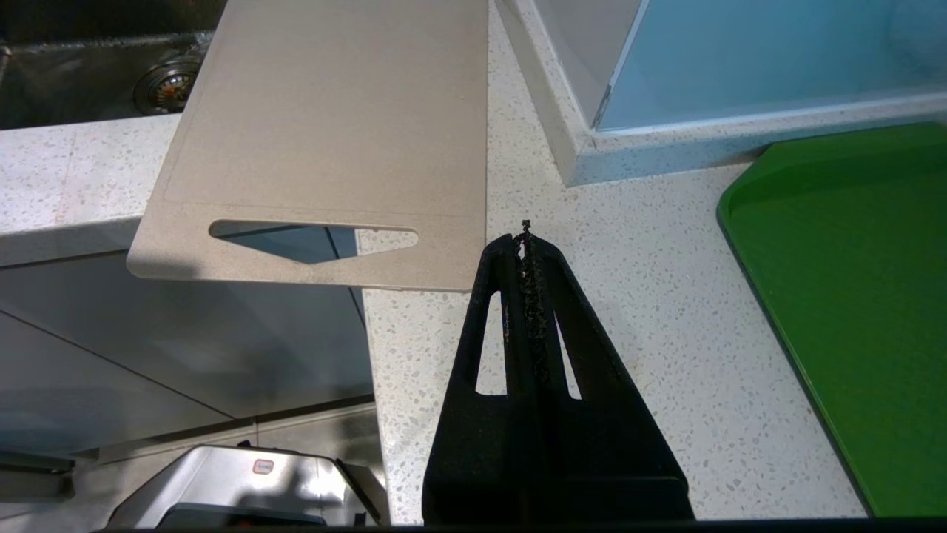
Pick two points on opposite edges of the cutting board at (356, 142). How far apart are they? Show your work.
Actual span: about 25.6 cm
Opposite edges: (173, 139), (485, 145)
Span in the image = sqrt((485 - 173)^2 + (145 - 139)^2) = 312 px
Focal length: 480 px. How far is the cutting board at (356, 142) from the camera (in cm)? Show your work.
Depth = focal length * actual span / span in the image = 480 * 25.6 / 312 = 39.4 cm
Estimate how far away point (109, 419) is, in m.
0.785
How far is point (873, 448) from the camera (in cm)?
32.3
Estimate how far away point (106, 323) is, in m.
0.500
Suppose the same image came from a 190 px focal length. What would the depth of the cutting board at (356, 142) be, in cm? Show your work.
Depth = focal length * actual span / span in the image = 190 * 25.6 / 312 = 15.6 cm
